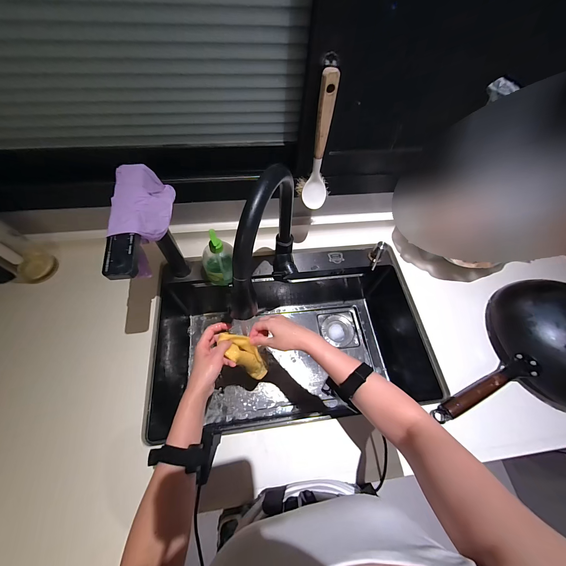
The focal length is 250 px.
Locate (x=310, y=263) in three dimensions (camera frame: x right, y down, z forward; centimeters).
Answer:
(7.9, -5.7, 72.3)

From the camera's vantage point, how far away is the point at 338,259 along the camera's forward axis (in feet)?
2.402

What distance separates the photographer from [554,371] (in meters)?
0.553

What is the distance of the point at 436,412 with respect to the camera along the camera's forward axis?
21.26 inches

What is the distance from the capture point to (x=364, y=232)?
76.4 cm

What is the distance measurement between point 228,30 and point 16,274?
2.303 feet

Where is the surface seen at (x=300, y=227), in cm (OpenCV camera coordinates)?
(5.0, -15.7, 70.5)

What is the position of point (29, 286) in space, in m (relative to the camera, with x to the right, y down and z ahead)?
(-0.611, 0.008, 0.606)

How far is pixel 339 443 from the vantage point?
500 millimetres

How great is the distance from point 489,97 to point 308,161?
32.5 centimetres

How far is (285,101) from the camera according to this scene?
0.480m

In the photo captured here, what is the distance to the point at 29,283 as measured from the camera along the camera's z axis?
607mm

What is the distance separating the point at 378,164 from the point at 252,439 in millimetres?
665

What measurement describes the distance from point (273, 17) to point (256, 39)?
44 mm

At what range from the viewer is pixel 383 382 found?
411mm

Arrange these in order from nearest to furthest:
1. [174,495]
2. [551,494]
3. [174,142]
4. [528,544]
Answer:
[528,544]
[174,495]
[174,142]
[551,494]

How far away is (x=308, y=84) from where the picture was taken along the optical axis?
1.422 ft

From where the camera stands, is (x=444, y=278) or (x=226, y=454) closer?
(x=226, y=454)

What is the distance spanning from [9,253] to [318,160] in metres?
0.668

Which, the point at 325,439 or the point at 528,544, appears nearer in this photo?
the point at 528,544

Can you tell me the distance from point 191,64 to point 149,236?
0.335 metres

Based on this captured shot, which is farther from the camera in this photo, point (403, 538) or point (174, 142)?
point (174, 142)

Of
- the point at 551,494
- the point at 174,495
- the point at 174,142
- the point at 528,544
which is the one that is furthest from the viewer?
the point at 551,494
